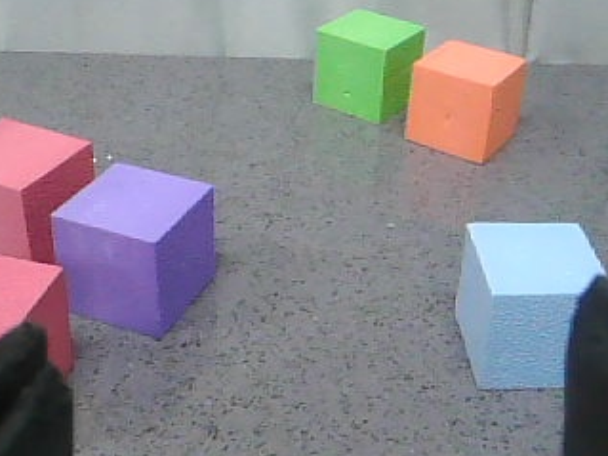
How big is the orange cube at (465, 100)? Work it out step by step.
Actual size ≈ 8.2 cm
Edges: (412, 88), (520, 114)
Size in the image = √((520 - 412)² + (114 - 88)²) = 111 px
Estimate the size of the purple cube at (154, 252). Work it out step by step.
Actual size ≈ 8.9 cm
Edges: (54, 229), (214, 267)
Size in the image = √((214 - 54)² + (267 - 229)²) = 164 px
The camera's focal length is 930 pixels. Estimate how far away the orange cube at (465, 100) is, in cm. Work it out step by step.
Depth = focal length × actual size / size in the image = 930 × 8.2 / 111 = 68.7 cm
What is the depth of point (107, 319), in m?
0.486
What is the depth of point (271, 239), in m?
0.561
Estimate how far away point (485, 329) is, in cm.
44.6
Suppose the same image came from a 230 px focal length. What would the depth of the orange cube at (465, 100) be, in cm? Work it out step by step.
Depth = focal length × actual size / size in the image = 230 × 8.2 / 111 = 17.0 cm
